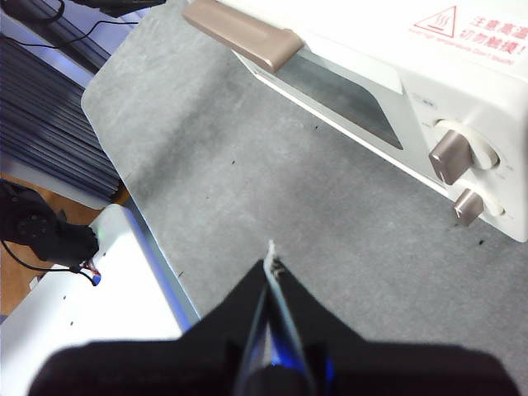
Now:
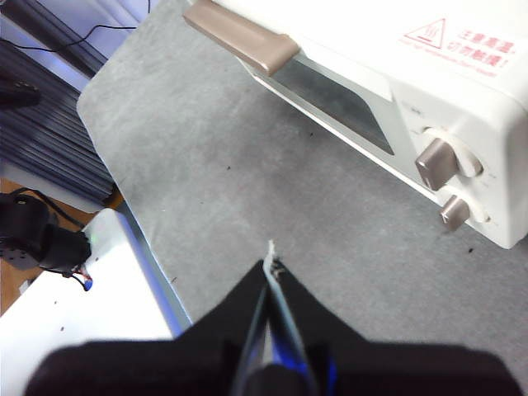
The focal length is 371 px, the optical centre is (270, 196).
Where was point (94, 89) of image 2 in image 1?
[98, 85]
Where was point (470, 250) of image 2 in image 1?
[481, 242]
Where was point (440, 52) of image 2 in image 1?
[452, 41]
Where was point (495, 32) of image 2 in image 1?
[509, 18]
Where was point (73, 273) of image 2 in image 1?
[82, 268]
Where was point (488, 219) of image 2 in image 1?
[503, 213]
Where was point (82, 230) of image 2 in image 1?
[89, 225]
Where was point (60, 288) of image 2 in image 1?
[69, 283]
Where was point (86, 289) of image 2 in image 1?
[94, 284]
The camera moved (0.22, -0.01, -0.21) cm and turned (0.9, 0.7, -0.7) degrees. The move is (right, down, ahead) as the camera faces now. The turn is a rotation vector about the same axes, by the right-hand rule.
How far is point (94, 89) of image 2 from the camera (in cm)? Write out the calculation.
In image 1: (98, 85)
Lens distortion: small
Corrected for the turn = (98, 85) rotated by (-0.9, -0.7, 0.7) degrees = (95, 89)
Parallax in x = 95 − 94 = 1 px, too small to triangulate
Depth ≈ 77.6 cm
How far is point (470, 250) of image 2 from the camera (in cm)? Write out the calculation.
In image 1: (481, 242)
Lens distortion: small
Corrected for the turn = (481, 242) rotated by (-0.9, -0.7, 0.7) degrees = (475, 250)
Parallax in x = 475 − 470 = 5 px, too small to triangulate
Depth ≈ 31.6 cm
